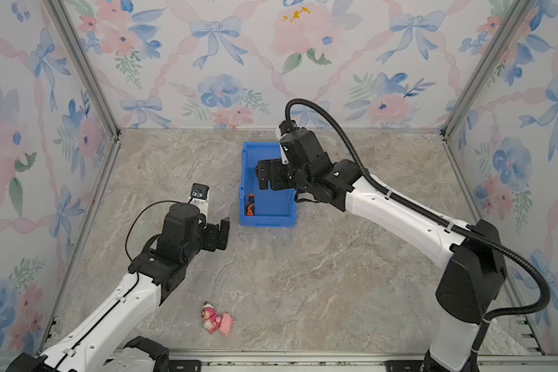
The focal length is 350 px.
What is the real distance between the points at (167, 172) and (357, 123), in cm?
67.6
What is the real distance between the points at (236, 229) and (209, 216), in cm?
8.9
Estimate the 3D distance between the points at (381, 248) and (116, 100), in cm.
94.7
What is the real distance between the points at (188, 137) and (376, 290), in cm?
75.7
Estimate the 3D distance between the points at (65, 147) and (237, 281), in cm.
60.5
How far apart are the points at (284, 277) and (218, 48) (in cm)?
67.1
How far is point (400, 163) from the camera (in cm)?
113.7
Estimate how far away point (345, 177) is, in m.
0.592
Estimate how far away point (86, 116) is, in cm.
109.6
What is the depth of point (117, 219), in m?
1.010
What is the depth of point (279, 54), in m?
1.039
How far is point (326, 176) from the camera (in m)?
0.602
